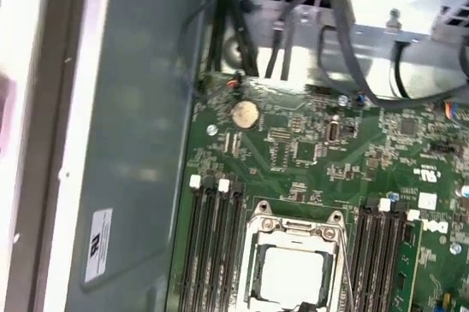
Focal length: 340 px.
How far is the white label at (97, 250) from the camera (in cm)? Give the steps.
Real size ≈ 3.1 cm
Opposite edges: (94, 279), (103, 209)
Size in pixels = √((103 - 94)² + (279 - 209)²) = 71 px
Distance from the camera = focal length · real size / size in pixels = 340 · 3.1 / 71 = 14.8 cm
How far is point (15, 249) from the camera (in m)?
0.106
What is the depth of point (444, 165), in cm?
25.8
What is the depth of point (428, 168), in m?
0.259
